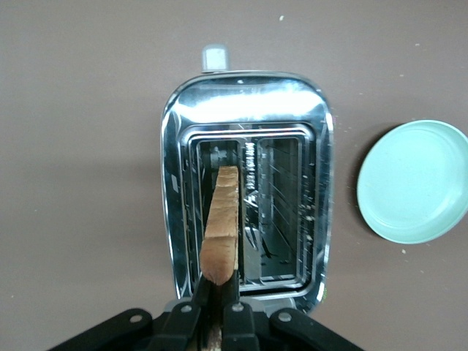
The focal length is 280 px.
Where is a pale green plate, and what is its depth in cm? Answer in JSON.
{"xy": [413, 175], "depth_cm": 45.4}
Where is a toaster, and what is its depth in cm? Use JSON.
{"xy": [260, 122], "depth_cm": 23.7}
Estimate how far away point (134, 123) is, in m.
0.40
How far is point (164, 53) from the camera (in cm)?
38.8
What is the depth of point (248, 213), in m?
0.26
